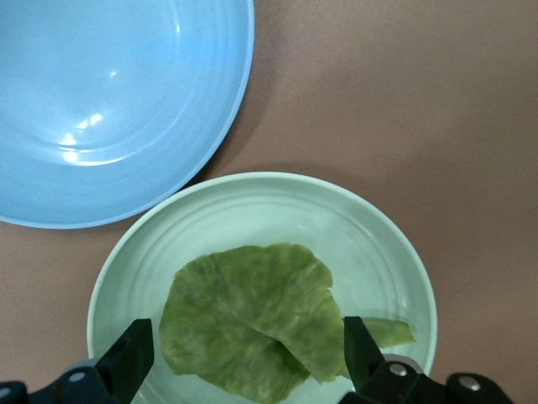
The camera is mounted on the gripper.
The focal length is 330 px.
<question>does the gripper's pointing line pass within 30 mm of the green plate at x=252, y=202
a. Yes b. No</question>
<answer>b.</answer>
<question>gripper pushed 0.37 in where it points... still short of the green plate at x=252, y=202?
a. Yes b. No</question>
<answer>a.</answer>
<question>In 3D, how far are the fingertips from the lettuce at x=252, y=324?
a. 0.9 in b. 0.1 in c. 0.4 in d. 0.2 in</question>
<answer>a.</answer>
